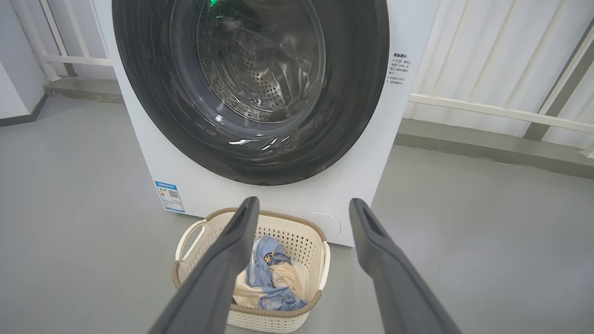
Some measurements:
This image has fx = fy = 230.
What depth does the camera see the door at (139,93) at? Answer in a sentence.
The door at (139,93) lies at roughly 17.6 inches from the camera.
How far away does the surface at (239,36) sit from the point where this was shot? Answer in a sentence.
From the viewpoint of this photo, the surface at (239,36) is 16.7 inches away.
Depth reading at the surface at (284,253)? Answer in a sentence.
Seen from the camera, the surface at (284,253) lies at a depth of 22.1 inches.
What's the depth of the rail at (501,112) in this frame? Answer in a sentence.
From the viewpoint of this photo, the rail at (501,112) is 45.7 inches away.
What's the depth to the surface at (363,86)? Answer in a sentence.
The distance between the camera and the surface at (363,86) comes out to 13.8 inches.
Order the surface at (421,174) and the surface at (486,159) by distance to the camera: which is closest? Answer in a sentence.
Weighing the surface at (421,174) against the surface at (486,159) for camera distance, the nearer is the surface at (421,174).
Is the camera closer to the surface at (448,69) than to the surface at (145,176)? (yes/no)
No
